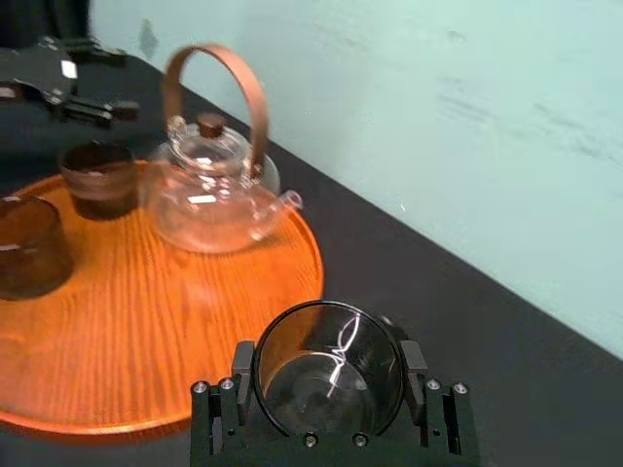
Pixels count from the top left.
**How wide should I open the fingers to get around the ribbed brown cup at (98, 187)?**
Roughly 2.6 inches.

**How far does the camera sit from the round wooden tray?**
Roughly 11.5 inches.

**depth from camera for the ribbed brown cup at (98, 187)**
Roughly 14.8 inches.

